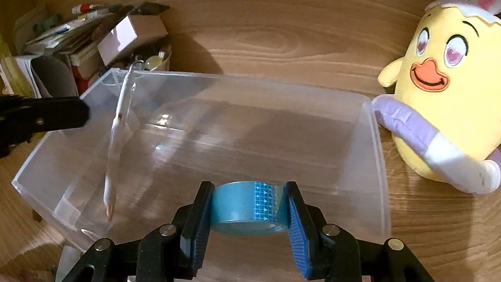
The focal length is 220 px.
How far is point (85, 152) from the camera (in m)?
0.182
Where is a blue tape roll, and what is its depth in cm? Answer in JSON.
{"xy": [243, 207], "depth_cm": 9.1}
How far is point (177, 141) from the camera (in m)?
0.231
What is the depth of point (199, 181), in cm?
19.6
